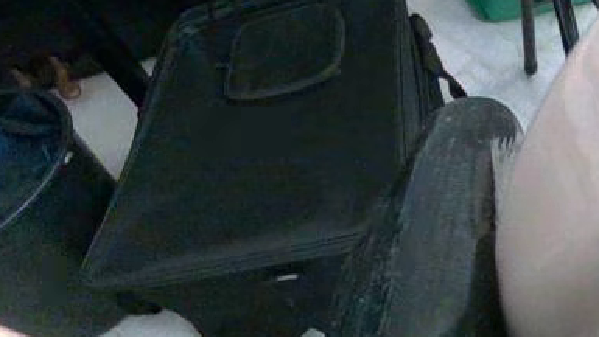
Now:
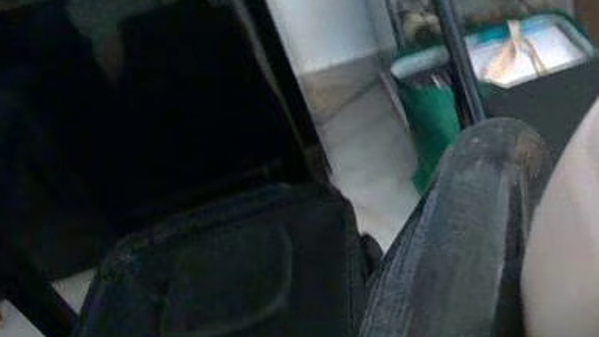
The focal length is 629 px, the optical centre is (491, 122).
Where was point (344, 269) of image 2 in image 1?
[394, 43]
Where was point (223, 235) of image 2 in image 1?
[278, 12]
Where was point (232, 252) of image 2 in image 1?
[288, 27]
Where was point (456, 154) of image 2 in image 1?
on the gripper
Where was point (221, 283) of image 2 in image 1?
[279, 53]
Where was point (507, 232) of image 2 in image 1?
on the gripper
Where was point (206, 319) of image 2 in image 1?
[265, 81]
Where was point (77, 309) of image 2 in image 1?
[148, 76]
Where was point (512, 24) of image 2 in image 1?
out of view
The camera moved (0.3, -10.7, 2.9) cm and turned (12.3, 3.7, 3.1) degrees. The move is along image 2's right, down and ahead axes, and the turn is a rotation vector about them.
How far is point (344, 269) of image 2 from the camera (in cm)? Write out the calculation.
Match in image 1: (394, 43)
Lens distortion: small
With the camera's turn undone = (394, 43) rotated by (-12.3, -3.7, -3.1) degrees = (352, 185)
Parallax in y = 185 - 269 = -84 px
Pixels from centre = 185 - 122 = 63 px
Depth = (focal length · move down - pixels from centre · move ahead) / parallax = (629 · (-10.7) - 63 · 2.9) / (-84) = (-6730.3 - 182.7) / (-84) = -6913 / (-84) = 82.3 cm
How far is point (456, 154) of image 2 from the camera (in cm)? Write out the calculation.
Match in image 1: it moves with the camera, so can't triangulate
Depth ≈ 8.2 cm
